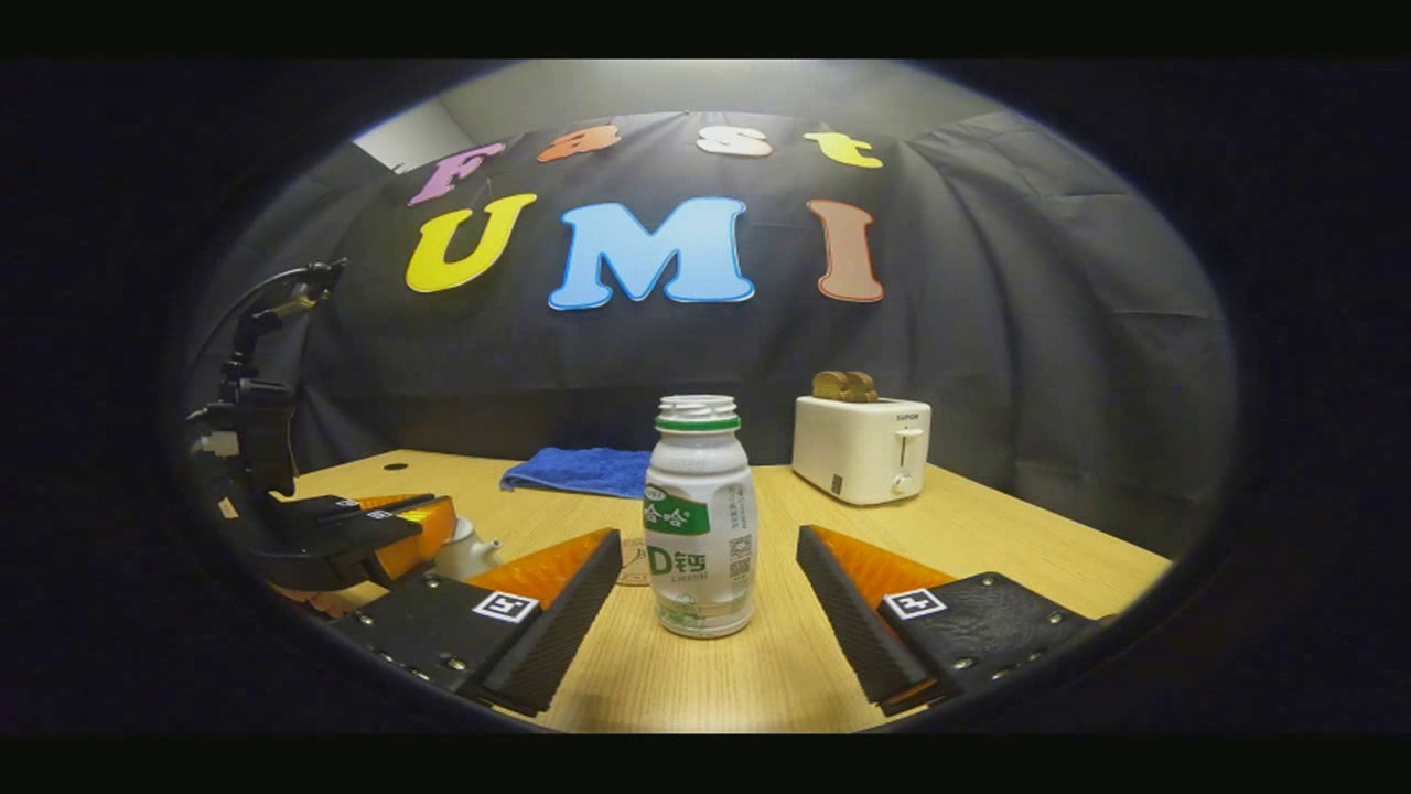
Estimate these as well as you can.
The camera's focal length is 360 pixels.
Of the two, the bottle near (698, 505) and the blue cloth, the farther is the blue cloth.
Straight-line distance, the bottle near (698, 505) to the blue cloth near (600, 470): 16 inches.
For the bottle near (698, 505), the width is 2 inches.
